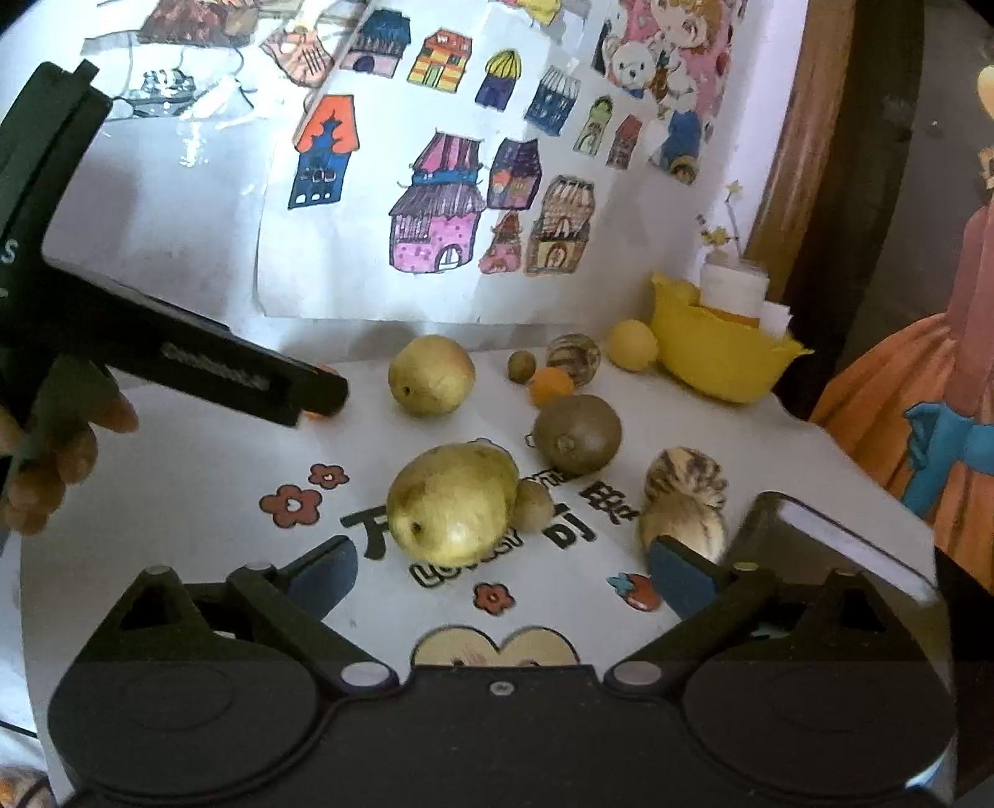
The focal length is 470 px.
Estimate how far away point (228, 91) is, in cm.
18.3
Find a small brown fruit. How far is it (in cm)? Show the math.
Position in the image: (533, 505)
Edge pixels: (528, 532), (539, 483)
Size in the image = √((539 - 528)² + (532 - 483)²) = 50 px
Real size ≈ 2.6 cm
Distance = focal length · real size / size in the image = 470 · 2.6 / 50 = 24.4 cm
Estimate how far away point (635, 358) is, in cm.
48.9
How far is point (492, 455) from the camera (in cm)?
20.9
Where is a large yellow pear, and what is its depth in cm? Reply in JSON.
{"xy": [453, 509], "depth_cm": 18.2}
